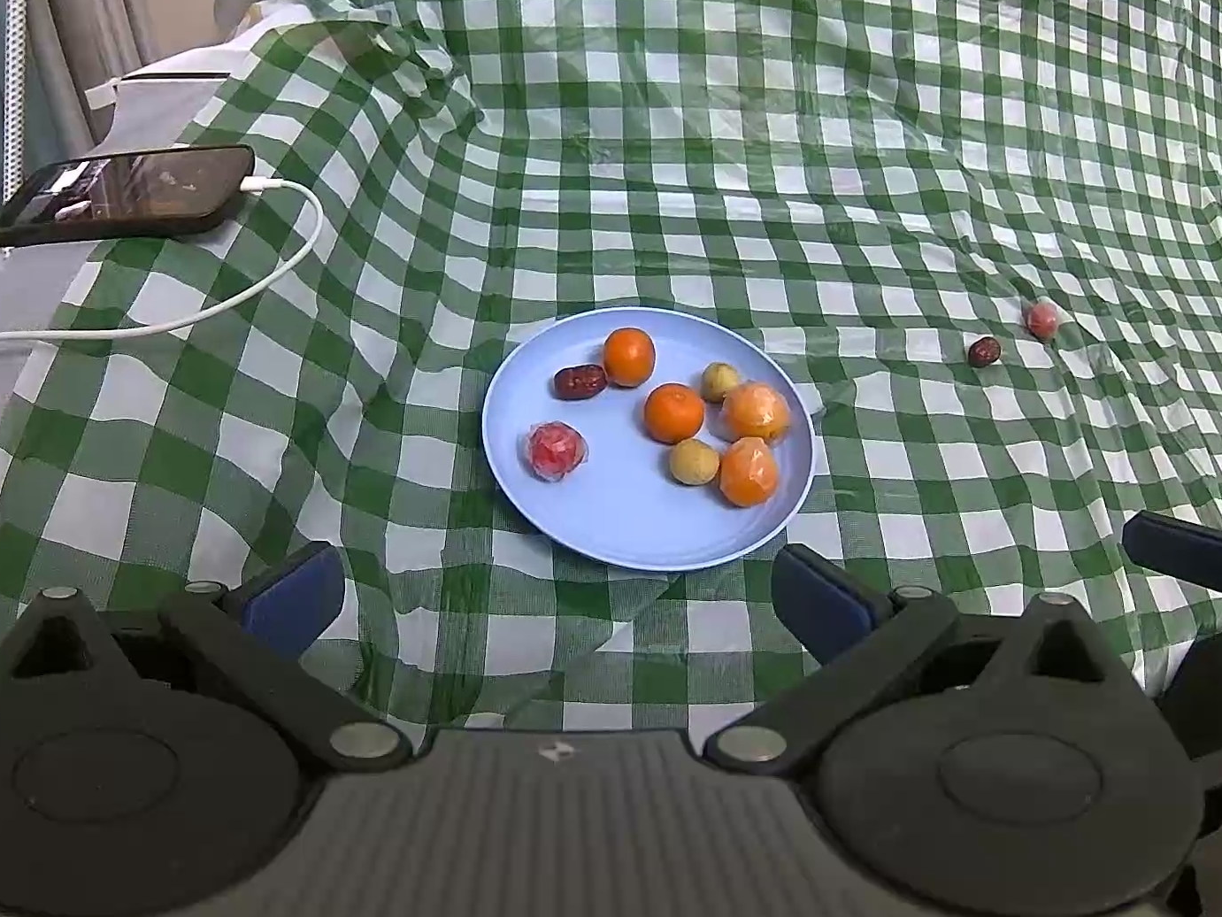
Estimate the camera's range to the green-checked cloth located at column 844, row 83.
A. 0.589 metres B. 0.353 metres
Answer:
A. 0.589 metres
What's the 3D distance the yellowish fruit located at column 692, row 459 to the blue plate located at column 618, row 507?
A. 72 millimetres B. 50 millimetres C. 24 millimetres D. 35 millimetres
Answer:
B. 50 millimetres
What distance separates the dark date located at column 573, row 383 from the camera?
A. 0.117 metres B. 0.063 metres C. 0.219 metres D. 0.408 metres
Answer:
D. 0.408 metres
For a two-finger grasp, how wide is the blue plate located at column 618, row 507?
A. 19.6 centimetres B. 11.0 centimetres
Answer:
A. 19.6 centimetres
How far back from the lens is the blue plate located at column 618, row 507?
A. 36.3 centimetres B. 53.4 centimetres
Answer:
A. 36.3 centimetres
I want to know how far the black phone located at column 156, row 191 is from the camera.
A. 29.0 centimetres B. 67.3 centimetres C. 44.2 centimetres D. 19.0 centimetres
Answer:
A. 29.0 centimetres
